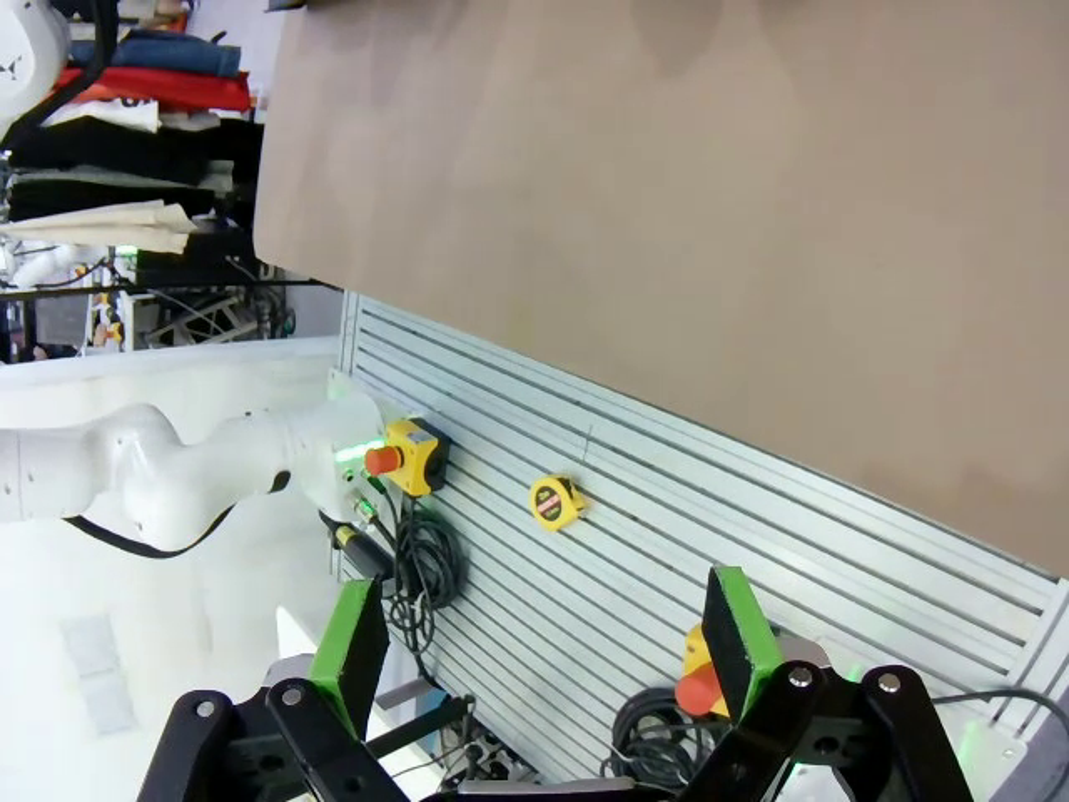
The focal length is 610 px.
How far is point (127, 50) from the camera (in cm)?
112.9
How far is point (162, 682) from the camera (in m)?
1.61
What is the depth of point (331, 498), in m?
0.86
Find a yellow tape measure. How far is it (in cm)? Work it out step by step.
Position in the image: (558, 502)
Endpoints: (541, 480), (568, 522)
Span in pixels = √((568 − 541)² + (522 − 480)²) = 50 px
True span ≈ 5.5 cm
Distance from the camera = focal length × true span / span in pixels = 610 × 5.5 / 50 = 67.1 cm
